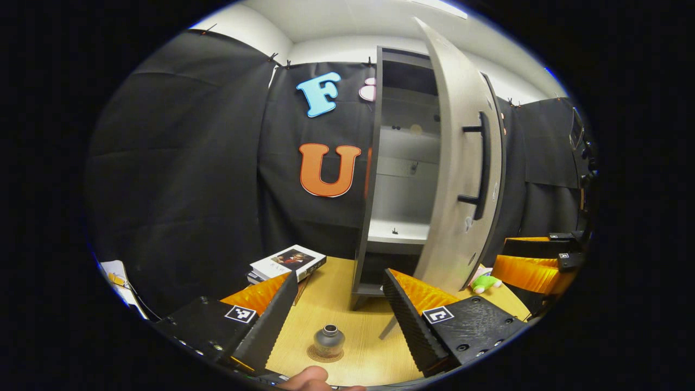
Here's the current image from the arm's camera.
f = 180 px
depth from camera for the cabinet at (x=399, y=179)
0.630 m.
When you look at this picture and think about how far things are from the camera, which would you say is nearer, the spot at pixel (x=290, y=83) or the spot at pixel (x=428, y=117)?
The spot at pixel (x=428, y=117).
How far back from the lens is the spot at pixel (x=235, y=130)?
0.644 m.
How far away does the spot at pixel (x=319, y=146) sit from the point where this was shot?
0.828 m.
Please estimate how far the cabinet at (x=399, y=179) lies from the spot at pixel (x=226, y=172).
0.755 m.
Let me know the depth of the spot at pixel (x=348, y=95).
0.790 m.
